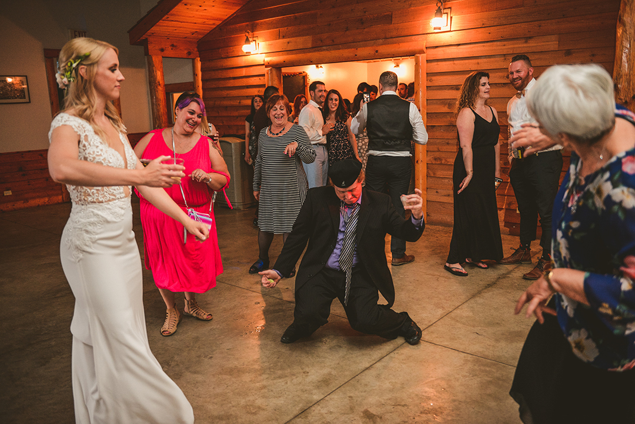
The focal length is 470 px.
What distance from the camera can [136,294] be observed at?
6.66 ft

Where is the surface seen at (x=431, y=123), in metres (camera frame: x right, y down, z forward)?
(1.47, -1.14, 6.08)

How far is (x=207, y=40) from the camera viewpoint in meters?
8.73

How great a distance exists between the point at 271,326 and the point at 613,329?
8.18 ft

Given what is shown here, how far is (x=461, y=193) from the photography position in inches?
168

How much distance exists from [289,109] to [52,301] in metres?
2.77

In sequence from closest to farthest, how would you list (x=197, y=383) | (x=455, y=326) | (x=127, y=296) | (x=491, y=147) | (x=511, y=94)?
(x=127, y=296)
(x=197, y=383)
(x=455, y=326)
(x=491, y=147)
(x=511, y=94)

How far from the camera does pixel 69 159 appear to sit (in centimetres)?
169

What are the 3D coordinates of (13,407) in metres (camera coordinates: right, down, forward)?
(-1.62, 1.04, 2.51)

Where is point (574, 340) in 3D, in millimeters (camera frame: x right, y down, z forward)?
(719, 359, 1320)

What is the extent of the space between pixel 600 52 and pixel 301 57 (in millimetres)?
4072

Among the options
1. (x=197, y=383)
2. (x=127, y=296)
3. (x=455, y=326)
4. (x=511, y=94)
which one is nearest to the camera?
(x=127, y=296)

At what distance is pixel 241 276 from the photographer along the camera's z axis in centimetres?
448

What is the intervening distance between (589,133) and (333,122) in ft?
15.5

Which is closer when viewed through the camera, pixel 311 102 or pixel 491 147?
pixel 491 147

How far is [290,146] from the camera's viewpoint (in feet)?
13.6

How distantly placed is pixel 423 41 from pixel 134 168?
482 cm

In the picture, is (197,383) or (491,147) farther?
(491,147)

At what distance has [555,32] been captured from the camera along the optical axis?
195 inches

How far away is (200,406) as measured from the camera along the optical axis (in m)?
2.44

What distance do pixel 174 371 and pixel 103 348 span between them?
0.98m

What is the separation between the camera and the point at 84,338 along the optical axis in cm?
197
